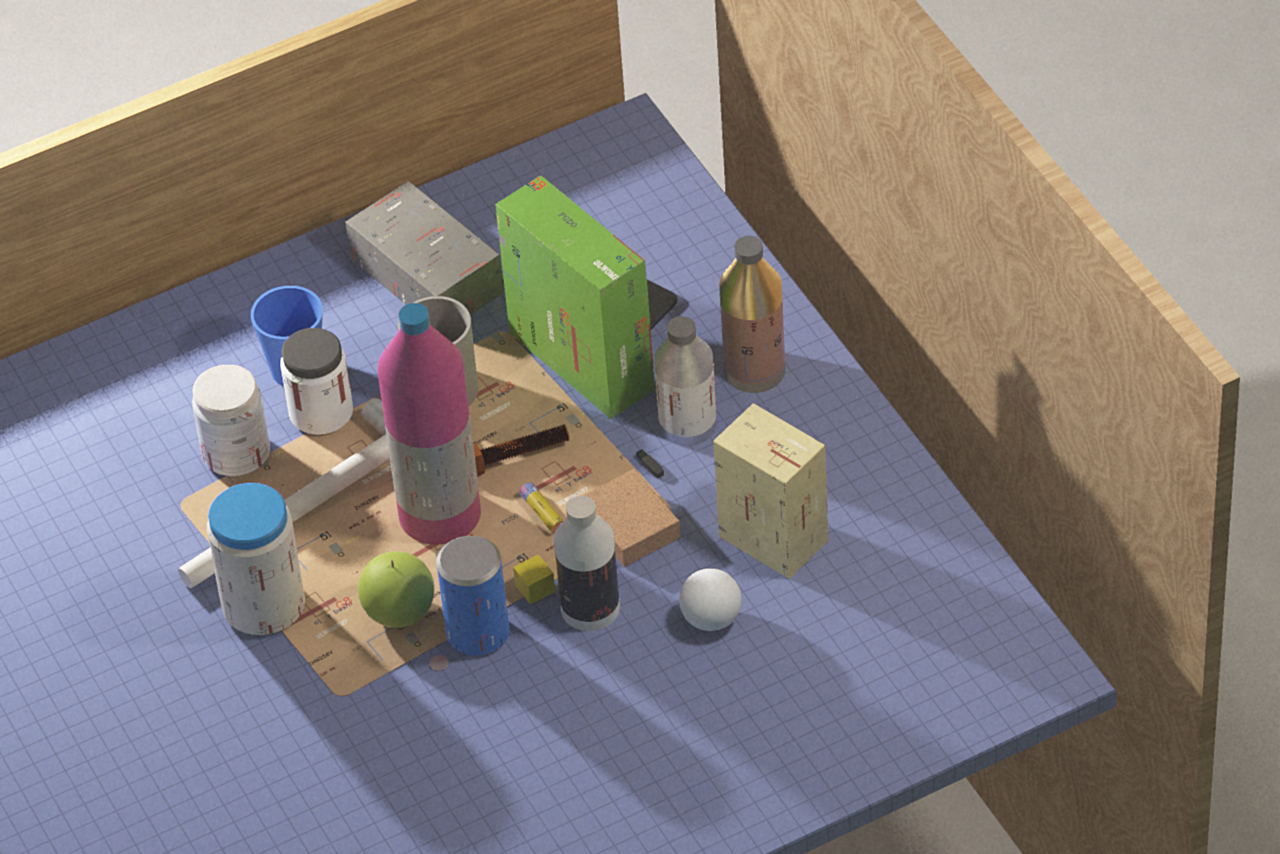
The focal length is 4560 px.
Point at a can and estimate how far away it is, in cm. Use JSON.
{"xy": [473, 595], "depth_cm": 462.3}
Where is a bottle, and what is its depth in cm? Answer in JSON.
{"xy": [428, 431], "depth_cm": 466.8}
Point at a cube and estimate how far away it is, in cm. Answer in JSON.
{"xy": [534, 579], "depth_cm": 472.5}
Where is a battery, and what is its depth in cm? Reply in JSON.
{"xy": [541, 506], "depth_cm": 480.7}
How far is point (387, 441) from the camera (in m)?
4.868
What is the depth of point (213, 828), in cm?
457.4
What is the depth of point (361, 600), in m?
4.703
